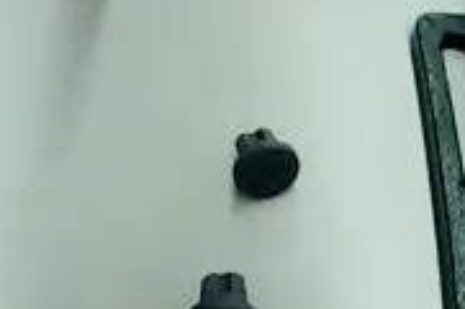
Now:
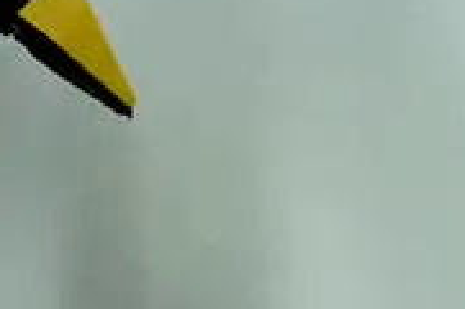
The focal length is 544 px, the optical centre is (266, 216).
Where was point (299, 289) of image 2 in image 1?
out of view
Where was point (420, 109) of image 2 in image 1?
out of view
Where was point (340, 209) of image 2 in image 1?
out of view
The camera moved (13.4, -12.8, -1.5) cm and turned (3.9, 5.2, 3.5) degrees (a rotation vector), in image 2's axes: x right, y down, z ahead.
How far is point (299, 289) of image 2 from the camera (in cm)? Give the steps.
Same point in image 1: out of view, so can't triangulate
Estimated depth ≈ 22.0 cm
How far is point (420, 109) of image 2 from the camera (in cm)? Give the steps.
Same point in image 1: out of view, so can't triangulate
Estimated depth ≈ 25.8 cm
